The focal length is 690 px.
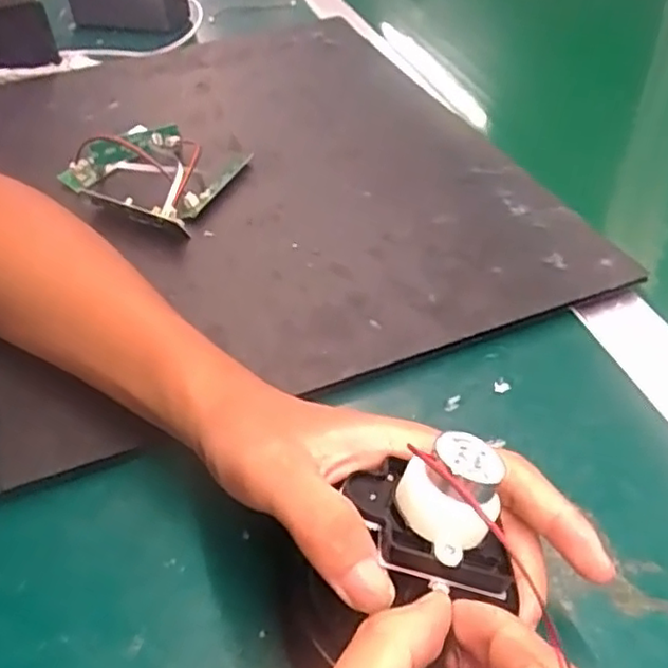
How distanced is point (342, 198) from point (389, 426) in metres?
0.26

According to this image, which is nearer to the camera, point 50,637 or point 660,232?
point 50,637

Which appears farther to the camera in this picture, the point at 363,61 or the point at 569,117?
the point at 569,117

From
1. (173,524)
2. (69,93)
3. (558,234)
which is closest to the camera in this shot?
(173,524)

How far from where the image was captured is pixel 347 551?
206 mm

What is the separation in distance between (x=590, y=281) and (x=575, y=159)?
87.5 cm

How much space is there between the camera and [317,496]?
213mm

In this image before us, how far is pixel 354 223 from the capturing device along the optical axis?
0.46m

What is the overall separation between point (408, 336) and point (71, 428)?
17.8cm

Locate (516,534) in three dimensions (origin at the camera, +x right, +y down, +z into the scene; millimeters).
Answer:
(66, 73, 251)

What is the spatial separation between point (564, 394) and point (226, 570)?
184mm

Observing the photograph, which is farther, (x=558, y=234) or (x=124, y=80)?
(x=124, y=80)

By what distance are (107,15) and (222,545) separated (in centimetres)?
67.5

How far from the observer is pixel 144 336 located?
1.026ft

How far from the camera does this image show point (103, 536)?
308 mm

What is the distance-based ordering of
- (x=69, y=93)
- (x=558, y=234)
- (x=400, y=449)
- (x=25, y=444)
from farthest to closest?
(x=69, y=93) → (x=558, y=234) → (x=25, y=444) → (x=400, y=449)

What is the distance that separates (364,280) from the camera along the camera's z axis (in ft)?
1.35

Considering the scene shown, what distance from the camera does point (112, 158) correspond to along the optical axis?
488 mm

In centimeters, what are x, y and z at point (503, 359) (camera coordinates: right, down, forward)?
(9.0, 1.4, 36.6)

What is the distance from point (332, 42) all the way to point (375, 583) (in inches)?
22.04

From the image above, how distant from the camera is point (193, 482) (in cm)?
31.9

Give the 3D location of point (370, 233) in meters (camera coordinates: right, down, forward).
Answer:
(0.023, -0.065, 0.445)

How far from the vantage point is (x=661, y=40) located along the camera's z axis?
0.90m
